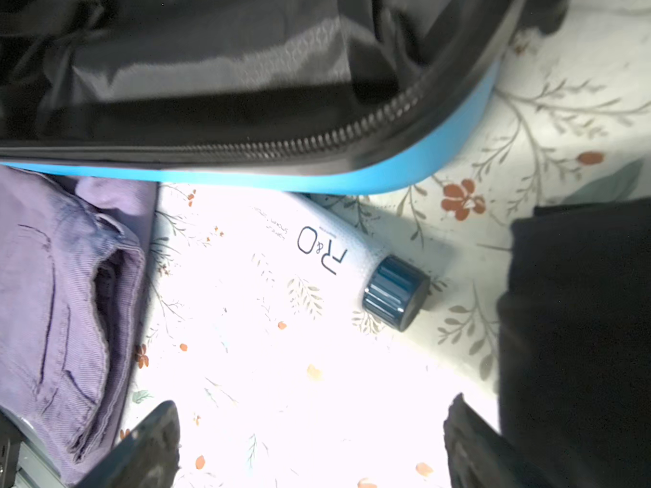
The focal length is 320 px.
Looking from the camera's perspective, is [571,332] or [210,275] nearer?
[571,332]

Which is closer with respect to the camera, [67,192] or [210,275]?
[210,275]

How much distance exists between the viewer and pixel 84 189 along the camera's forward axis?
251 mm

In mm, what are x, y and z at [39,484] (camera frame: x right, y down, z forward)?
(-274, 216, 307)

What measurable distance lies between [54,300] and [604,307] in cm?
35.5

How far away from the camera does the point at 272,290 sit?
199mm

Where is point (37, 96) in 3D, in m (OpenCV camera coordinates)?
(-0.225, -0.108, 0.241)

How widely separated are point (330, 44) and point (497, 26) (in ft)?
0.379

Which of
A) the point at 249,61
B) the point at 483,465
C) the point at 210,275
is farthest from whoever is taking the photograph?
the point at 210,275

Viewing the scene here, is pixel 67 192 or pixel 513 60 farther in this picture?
pixel 67 192

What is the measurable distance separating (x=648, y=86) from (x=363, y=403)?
0.175 meters

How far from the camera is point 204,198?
230 mm

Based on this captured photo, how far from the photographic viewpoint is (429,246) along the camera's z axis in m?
0.160

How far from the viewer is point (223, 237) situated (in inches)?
8.64

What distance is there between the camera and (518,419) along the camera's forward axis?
0.123 metres

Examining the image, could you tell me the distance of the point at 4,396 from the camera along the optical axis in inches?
11.47

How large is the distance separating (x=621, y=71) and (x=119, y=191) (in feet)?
0.966

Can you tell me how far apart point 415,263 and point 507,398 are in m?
0.063

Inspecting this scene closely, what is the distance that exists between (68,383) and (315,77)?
27.4cm

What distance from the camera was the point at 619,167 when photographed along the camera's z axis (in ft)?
0.426

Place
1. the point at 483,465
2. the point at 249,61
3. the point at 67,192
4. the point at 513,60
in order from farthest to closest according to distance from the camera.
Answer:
1. the point at 67,192
2. the point at 249,61
3. the point at 513,60
4. the point at 483,465

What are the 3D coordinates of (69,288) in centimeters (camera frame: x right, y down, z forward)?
(-17.4, 2.8, 21.4)

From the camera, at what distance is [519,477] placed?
7.0 cm
